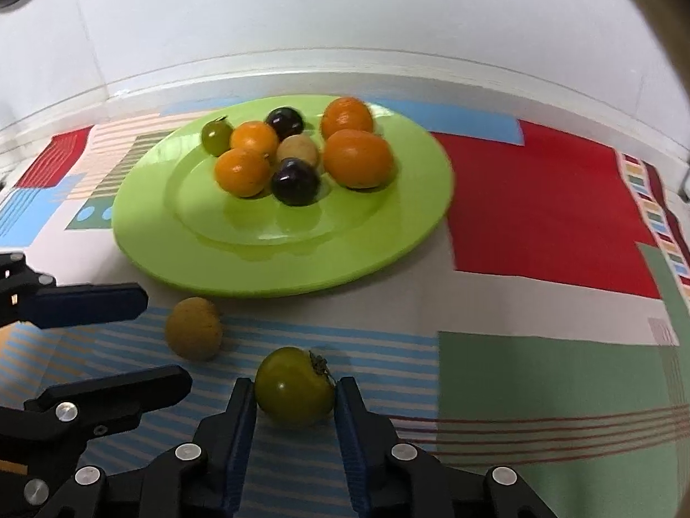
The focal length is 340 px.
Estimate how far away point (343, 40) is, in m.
0.234
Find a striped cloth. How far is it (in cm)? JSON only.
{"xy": [540, 381], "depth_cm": 12.0}
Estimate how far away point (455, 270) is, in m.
0.161
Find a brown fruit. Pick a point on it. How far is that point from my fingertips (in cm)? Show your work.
Where the fingertips would meet: pixel (297, 389), depth ≈ 12.9 cm
Brown fruit: pixel (194, 328), depth ≈ 13.3 cm
Ahead = object depth − fingertip depth = 13.3 − 12.9 = 0.4 cm
Right of the fingertips ≈ -4.1 cm
Down from the fingertips ≈ -2.3 cm
Total distance = √(ahead² + right² + down²) = √(0.4² + (-4.1)² + (-2.3)²) = 4.7 cm
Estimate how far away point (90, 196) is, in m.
0.246
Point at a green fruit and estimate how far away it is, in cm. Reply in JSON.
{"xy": [294, 386], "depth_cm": 10.8}
